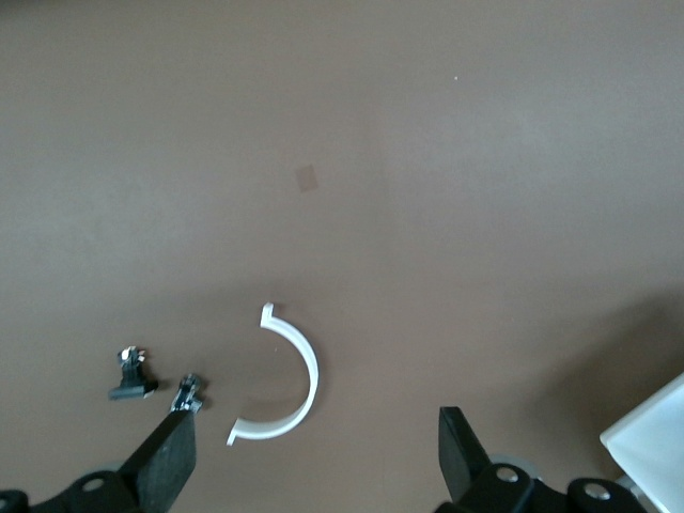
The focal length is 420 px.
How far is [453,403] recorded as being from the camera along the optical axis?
1.777ft

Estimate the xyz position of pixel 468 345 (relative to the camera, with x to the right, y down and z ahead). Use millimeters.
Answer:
(158, 109, 531)

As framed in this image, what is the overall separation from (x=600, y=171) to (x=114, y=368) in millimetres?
675

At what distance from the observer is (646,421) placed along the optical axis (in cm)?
38.9

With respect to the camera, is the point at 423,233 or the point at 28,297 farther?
the point at 28,297

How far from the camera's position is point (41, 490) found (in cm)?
58.8

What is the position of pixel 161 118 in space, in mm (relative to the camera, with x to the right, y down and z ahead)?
(-230, -179, 516)

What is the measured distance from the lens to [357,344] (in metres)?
0.54

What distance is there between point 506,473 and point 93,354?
1.970 ft

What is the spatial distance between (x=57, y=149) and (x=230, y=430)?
1.420 ft

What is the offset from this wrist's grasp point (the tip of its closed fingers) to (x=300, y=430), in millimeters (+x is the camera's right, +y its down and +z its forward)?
(-50, 166, 393)

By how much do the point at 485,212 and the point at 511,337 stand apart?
0.16m

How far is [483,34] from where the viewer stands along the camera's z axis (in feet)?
1.59

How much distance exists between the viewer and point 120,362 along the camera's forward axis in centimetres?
54.5

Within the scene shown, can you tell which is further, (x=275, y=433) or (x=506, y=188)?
(x=275, y=433)

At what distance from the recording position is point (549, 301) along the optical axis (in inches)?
20.40

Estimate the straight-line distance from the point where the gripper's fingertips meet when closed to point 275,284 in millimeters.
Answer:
380

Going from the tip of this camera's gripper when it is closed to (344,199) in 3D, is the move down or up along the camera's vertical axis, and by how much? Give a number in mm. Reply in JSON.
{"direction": "up", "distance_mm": 139}

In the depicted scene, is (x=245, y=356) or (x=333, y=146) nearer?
(x=333, y=146)

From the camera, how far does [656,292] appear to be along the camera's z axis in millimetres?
509

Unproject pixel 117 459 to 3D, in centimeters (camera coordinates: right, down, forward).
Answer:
(-32.1, 27.8, 57.7)

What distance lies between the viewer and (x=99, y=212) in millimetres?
535

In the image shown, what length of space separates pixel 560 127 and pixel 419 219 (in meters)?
0.20

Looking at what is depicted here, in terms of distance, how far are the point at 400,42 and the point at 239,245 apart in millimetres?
315

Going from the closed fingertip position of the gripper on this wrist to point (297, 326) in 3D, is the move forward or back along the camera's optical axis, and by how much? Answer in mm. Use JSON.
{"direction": "forward", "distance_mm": 376}
